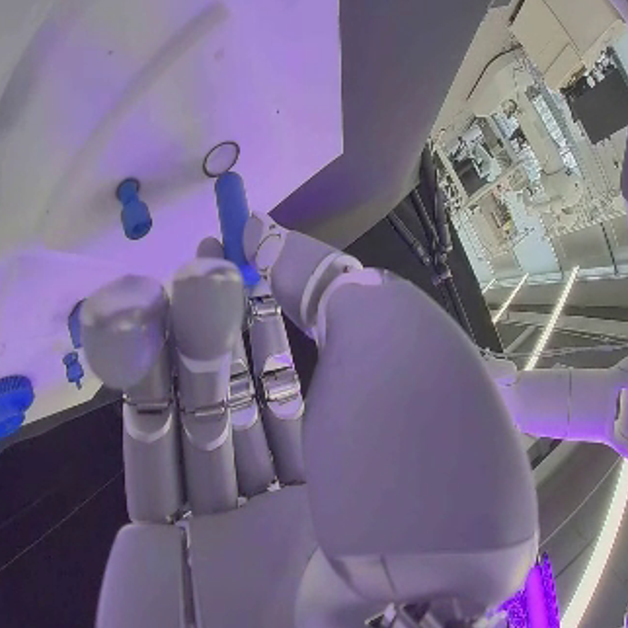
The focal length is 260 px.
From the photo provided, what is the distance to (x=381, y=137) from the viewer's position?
24.8 cm

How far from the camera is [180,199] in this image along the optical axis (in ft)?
0.443

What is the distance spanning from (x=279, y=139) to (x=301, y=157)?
3.8 cm

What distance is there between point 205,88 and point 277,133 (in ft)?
0.212

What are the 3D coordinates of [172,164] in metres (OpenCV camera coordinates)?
(-0.069, -0.059, 0.111)

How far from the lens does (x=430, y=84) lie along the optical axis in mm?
202

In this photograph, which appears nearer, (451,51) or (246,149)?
(246,149)

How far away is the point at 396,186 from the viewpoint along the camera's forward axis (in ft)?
1.483

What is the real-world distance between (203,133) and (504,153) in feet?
11.636

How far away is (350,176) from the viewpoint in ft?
0.943

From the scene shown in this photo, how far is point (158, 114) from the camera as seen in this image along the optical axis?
0.277 feet

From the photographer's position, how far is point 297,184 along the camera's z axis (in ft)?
0.739

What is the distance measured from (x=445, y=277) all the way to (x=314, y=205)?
469 millimetres

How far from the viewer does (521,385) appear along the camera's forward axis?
327mm

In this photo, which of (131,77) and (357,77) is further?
(357,77)

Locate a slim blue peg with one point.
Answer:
(233, 223)

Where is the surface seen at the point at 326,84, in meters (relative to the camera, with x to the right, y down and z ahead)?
(0.007, -0.113, 0.139)

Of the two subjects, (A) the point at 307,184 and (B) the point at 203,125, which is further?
(A) the point at 307,184
